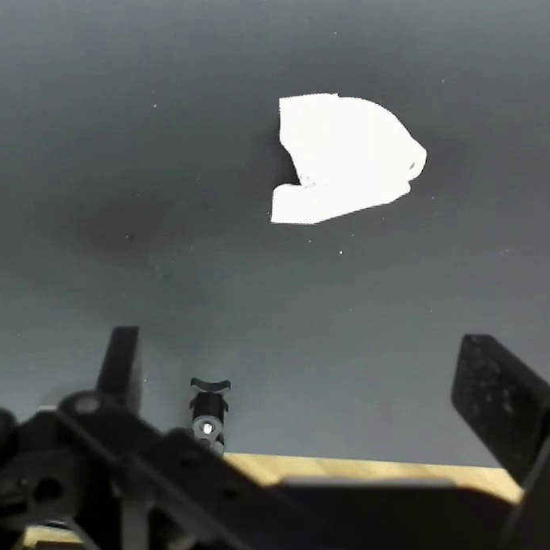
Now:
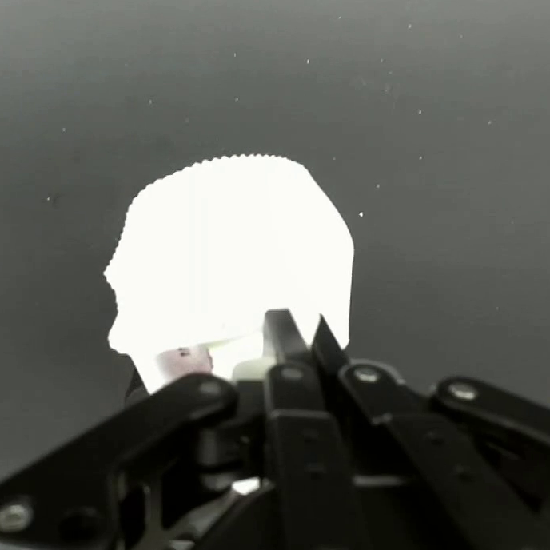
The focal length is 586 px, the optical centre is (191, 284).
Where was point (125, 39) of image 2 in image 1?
[182, 139]
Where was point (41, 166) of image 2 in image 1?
[122, 216]
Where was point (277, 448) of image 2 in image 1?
on the gripper
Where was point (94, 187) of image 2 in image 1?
[158, 229]
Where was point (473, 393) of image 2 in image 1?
on the gripper
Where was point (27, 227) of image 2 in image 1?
[112, 252]
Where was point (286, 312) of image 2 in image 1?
moved
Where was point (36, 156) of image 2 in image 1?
[119, 209]
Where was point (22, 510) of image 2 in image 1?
on the gripper
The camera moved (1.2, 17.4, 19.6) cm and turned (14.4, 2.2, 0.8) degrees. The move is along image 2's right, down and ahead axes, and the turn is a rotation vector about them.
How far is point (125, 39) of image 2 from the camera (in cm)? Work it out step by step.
Match in image 1: (182, 139)
Lens distortion: small
With the camera's turn undone = (182, 139) rotated by (-14.4, -2.2, -0.8) degrees = (159, 289)
Disparity in y = 289 - 39 = 250 px
Pixels from centre = 289 - 284 = 5 px
Depth = (focal length × move down - pixels from centre × move ahead) / disparity = (586 × 17.4 - 5 × 19.6) / 250 = (10196.4 - 98) / 250 = 10098.4 / 250 = 40.4 cm
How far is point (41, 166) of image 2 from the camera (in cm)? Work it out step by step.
Match in image 1: (122, 216)
Lens distortion: small
With the camera's turn undone = (122, 216) rotated by (-14.4, -2.2, -0.8) degrees = (99, 365)
Disparity in y = 365 - 166 = 199 px
Pixels from centre = 365 - 284 = 81 px
Depth = (focal length × move down - pixels from centre × move ahead) / disparity = (586 × 17.4 - 81 × 19.6) / 199 = (10196.4 - 1587.6) / 199 = 8608.8 / 199 = 43.3 cm
